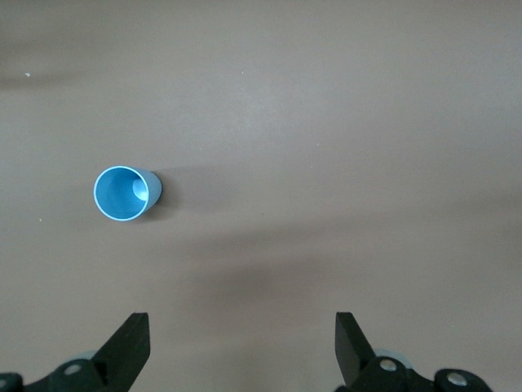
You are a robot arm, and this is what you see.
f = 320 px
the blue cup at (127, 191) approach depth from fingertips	38.4 cm
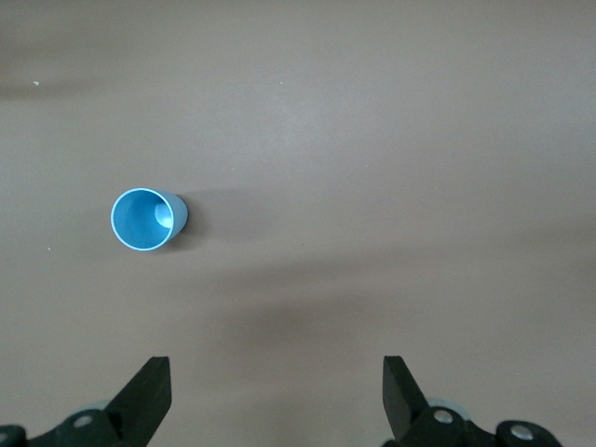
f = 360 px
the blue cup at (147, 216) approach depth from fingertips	38.0 cm
